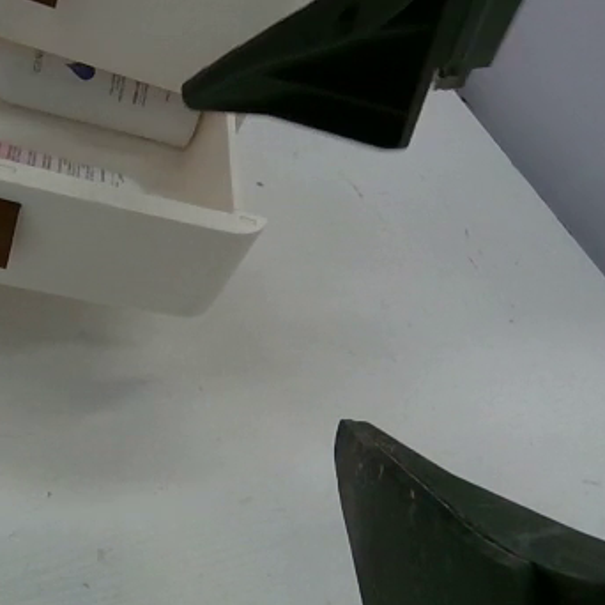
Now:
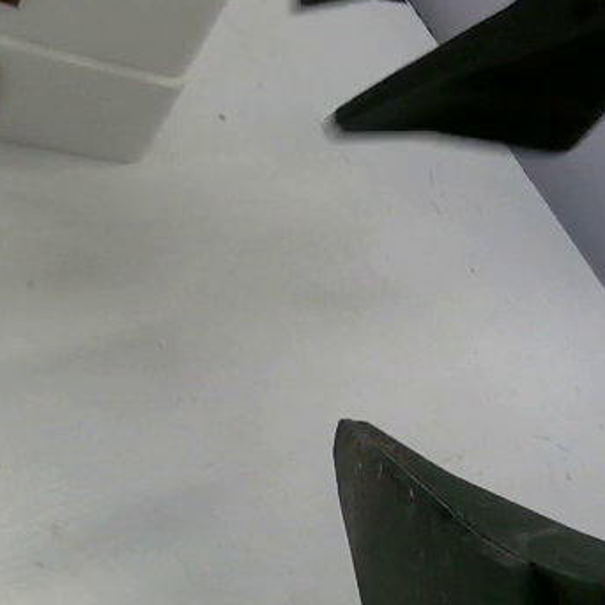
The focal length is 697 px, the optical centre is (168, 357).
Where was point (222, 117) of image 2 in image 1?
[259, 184]
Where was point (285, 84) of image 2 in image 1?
[320, 152]
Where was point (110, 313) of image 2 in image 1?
[154, 360]
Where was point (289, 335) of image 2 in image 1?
[325, 380]
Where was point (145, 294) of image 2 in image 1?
[187, 342]
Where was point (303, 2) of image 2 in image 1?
moved
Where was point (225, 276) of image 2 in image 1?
[263, 326]
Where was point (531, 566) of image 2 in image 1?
on the gripper
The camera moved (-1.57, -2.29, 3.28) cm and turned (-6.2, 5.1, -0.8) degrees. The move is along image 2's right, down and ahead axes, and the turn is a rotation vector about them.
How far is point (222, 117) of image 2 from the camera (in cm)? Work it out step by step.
Match in image 1: (259, 184)
Lens distortion: small
With the camera's turn undone = (259, 184) rotated by (6.2, -5.1, 0.8) degrees = (201, 104)
Shift in x = 201 - 222 = -21 px
Pixels from centre = 201 - 168 = 33 px
Depth = (focal length * move right - pixels from centre * move ahead) / shift = (697 * (-1.57) - 33 * 3.28) / (-21) = (-1094.29 - 108.24) / (-21) = -1202.53 / (-21) = 57.3 cm
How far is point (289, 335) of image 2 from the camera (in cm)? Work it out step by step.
Match in image 1: (325, 380)
Lens distortion: small
With the camera's turn undone = (325, 380) rotated by (6.2, -5.1, 0.8) degrees = (261, 306)
Shift in y = 306 - 335 = -29 px
Pixels from centre = 306 - 357 = -51 px
Depth = (focal length * move down - pixels from centre * move ahead) / shift = (697 * (-2.29) - (-51) * 3.28) / (-29) = (-1596.13 - (-167.28)) / (-29) = -1428.85 / (-29) = 49.3 cm
